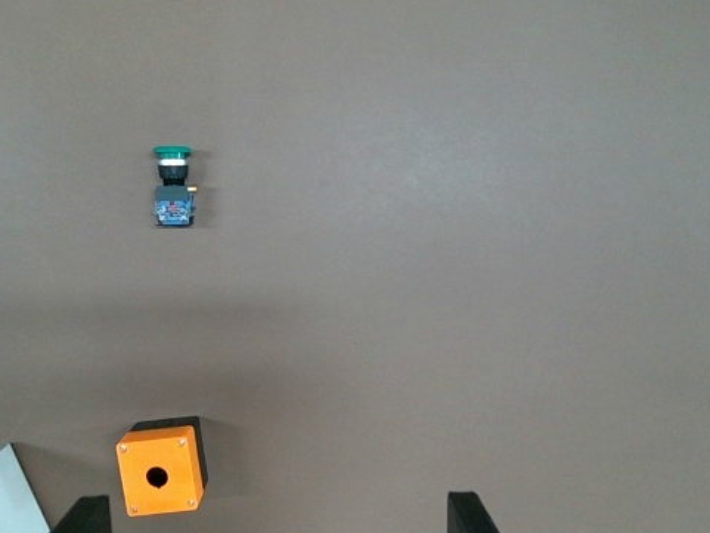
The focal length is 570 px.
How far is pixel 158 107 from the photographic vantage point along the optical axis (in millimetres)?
576

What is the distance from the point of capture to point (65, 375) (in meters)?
0.589

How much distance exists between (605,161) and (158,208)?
45.9 centimetres

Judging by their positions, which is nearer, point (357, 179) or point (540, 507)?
point (357, 179)

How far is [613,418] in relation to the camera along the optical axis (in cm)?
63.4

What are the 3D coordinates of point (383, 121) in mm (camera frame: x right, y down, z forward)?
(28, -147, 593)

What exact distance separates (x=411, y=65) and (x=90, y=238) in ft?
1.227

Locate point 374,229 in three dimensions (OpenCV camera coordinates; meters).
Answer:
(0.019, -0.038, 0.601)

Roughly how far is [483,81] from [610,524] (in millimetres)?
506

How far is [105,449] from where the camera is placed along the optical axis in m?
0.596

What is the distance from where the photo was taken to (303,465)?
0.615m

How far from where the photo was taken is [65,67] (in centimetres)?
56.6

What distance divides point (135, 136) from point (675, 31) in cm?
55.7

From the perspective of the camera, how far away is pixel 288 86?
58.4 cm

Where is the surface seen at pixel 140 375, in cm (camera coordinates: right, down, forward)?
(-23.0, 11.7, 59.5)

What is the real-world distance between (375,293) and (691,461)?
15.81 inches

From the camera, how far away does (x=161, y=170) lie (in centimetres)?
55.9

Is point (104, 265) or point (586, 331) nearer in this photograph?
point (104, 265)

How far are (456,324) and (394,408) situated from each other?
11.3cm

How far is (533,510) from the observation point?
637 mm

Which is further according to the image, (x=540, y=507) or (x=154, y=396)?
(x=540, y=507)
